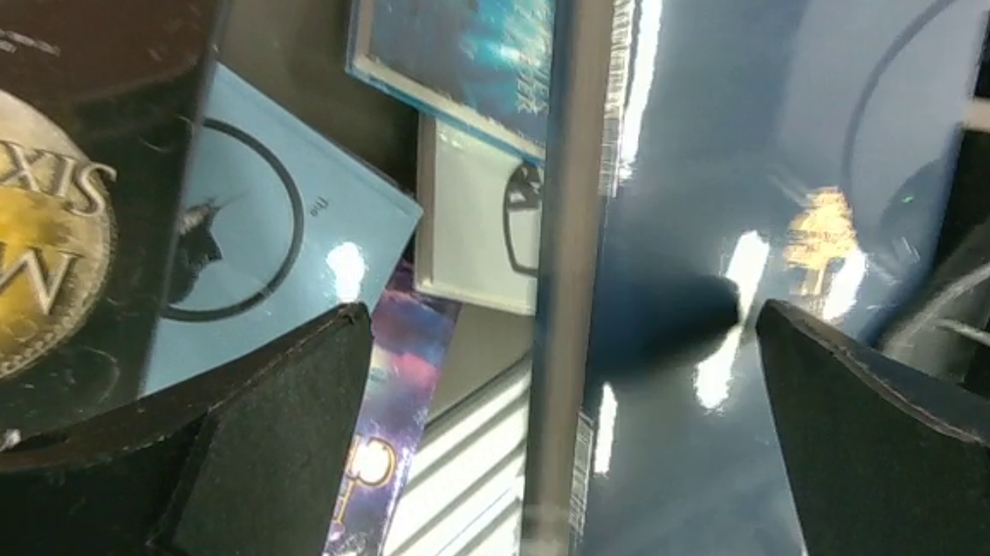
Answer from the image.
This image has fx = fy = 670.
Starting at the black book at (108, 23) in the picture, which direction, right or left, leads horizontally to the light blue book at (295, 230)?
Right.

On which side should I place a label so it sits over the light blue book at (295, 230), left or right?
Left.

